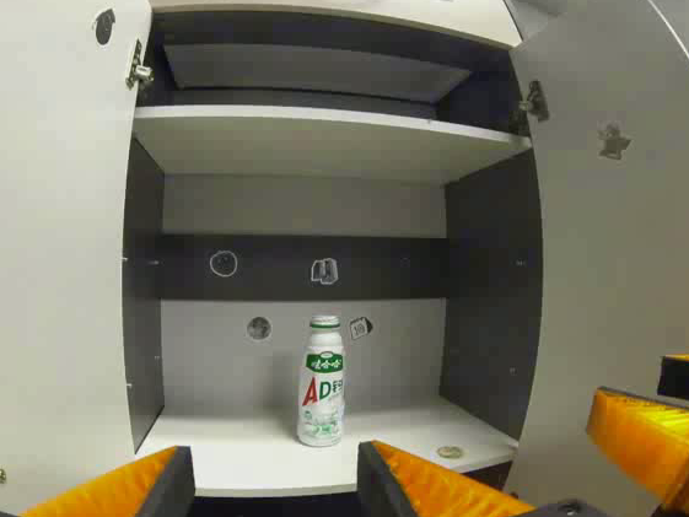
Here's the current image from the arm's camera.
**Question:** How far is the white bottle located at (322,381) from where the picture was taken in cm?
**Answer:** 47.1

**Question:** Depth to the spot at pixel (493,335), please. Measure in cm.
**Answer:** 54.6

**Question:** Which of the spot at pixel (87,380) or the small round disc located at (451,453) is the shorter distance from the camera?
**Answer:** spot at pixel (87,380)

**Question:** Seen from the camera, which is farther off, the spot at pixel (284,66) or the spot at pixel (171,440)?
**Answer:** spot at pixel (284,66)

